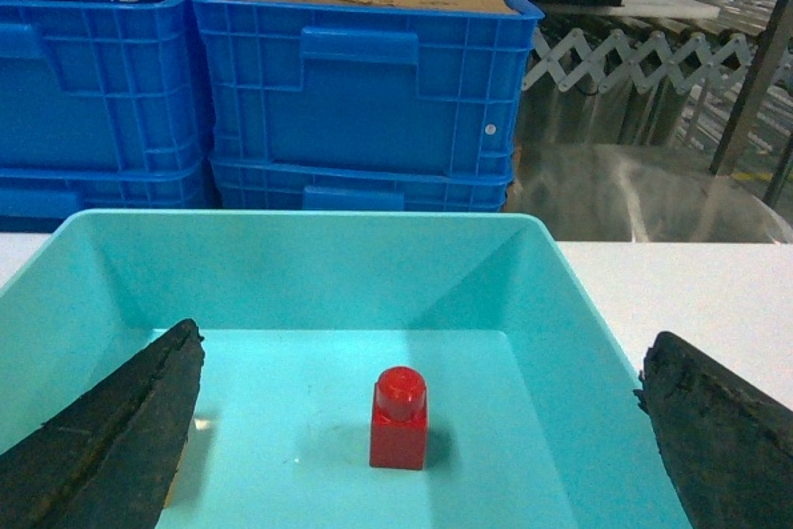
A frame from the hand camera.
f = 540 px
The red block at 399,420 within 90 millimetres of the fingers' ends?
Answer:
No
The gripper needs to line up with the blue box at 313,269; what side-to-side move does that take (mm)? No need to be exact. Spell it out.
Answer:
Fifty-five millimetres to the left
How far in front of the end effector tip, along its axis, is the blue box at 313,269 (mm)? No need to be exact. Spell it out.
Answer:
Two hundred thirty-five millimetres
